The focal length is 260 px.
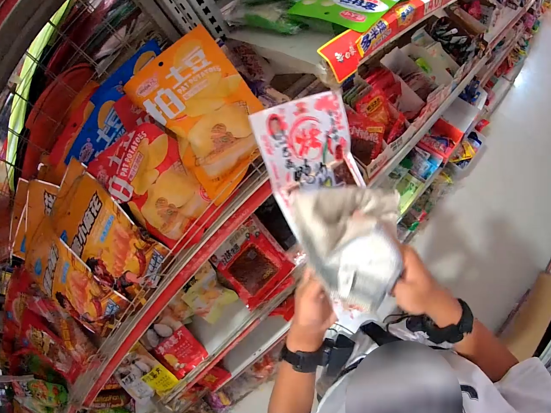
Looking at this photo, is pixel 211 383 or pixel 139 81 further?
pixel 211 383

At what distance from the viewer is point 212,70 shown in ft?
1.118

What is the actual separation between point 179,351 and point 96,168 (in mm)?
534

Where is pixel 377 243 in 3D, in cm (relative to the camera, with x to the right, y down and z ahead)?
(10.3, 3.7, 24.8)

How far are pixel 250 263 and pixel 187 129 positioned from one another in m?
0.412

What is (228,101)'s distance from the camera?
0.347 metres

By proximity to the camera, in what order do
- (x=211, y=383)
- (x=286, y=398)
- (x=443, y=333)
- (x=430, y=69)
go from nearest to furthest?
1. (x=443, y=333)
2. (x=286, y=398)
3. (x=430, y=69)
4. (x=211, y=383)

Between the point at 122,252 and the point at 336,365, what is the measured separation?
0.432 metres

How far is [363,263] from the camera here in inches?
9.61

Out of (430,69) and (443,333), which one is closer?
(443,333)

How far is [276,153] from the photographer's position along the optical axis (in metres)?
0.268

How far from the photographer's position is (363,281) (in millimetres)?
233

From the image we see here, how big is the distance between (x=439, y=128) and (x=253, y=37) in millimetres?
875

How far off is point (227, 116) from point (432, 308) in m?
0.366

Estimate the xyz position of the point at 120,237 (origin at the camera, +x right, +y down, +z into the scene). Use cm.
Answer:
(-24.0, 4.2, 34.6)

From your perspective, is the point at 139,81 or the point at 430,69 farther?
the point at 430,69

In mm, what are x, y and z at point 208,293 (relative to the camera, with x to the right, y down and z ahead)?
(-178, 220, 632)

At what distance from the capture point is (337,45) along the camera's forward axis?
0.851ft

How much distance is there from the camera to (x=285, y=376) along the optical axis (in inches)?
12.41

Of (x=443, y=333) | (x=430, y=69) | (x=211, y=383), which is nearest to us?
(x=443, y=333)

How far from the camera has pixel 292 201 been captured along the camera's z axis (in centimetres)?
28.0

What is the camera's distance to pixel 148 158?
13.05 inches

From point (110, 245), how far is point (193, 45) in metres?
0.316
